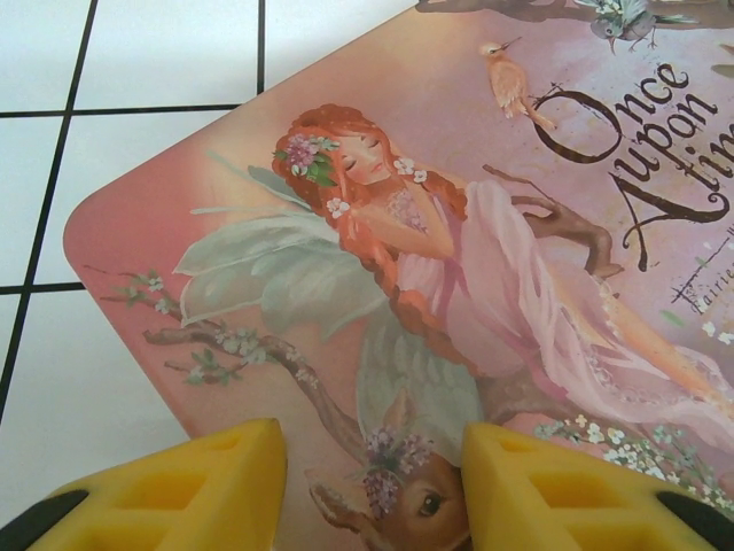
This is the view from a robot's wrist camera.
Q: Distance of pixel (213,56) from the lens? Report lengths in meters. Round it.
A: About 0.25 meters
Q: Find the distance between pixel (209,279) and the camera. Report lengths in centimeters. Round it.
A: About 11 centimeters
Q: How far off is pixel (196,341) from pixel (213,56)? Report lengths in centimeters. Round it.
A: About 21 centimeters
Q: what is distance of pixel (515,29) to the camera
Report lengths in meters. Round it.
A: About 0.15 meters
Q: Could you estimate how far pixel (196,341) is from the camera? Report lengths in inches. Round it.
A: About 4 inches
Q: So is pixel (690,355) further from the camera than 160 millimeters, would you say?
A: No
